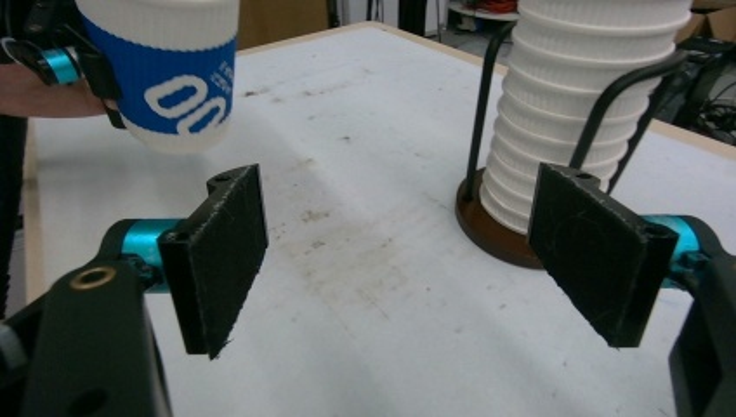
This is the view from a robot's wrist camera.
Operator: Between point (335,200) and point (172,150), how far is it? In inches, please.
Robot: 5.0 inches.
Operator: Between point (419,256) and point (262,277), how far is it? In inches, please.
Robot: 4.1 inches.
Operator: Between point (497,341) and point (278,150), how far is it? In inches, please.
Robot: 10.1 inches.
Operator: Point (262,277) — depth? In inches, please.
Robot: 9.7 inches.
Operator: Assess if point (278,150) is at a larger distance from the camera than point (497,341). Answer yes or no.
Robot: Yes.
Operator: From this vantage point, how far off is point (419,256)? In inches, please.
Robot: 10.1 inches.
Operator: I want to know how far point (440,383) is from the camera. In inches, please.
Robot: 7.5 inches.
